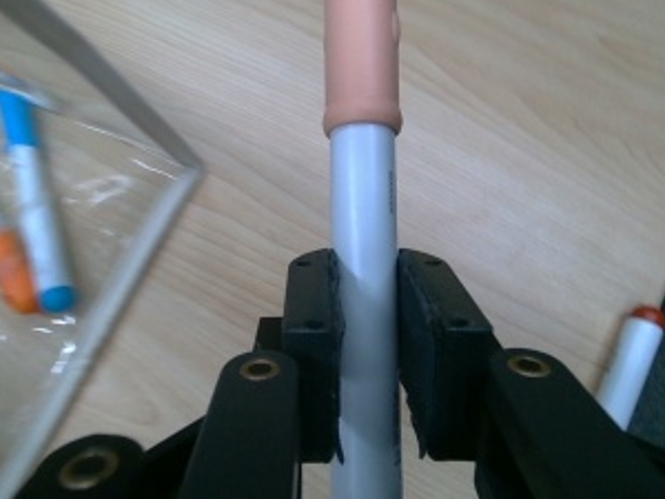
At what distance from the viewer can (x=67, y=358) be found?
22.2 centimetres

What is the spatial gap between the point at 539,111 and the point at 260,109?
15.0 cm

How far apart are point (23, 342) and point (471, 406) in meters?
0.231

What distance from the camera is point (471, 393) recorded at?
0.077 meters

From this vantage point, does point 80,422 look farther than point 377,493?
Yes

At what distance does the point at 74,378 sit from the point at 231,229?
101 mm

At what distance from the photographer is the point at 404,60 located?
0.886 ft

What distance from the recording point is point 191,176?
0.813 feet

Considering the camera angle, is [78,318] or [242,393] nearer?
[242,393]

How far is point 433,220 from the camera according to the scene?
0.245 m

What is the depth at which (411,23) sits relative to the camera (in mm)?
276

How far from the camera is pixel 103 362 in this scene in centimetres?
22.7

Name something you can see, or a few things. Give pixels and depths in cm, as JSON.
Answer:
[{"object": "pale peach cap", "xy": [362, 69], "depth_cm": 10.1}, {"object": "orange-red cap", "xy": [648, 316], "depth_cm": 21.5}]

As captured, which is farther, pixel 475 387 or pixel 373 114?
pixel 373 114

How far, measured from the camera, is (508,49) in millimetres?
271

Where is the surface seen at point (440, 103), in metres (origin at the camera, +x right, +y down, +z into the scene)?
(0.058, -0.079, 0.263)

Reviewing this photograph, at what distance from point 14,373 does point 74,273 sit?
0.177ft

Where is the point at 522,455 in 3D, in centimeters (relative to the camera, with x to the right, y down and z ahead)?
(2.3, 2.6, 6.0)
